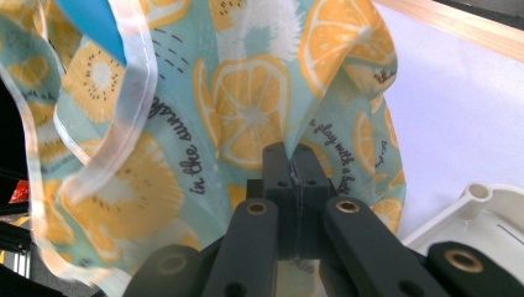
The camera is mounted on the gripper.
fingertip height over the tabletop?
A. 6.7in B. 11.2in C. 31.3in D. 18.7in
A.
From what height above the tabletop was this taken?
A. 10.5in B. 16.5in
A.
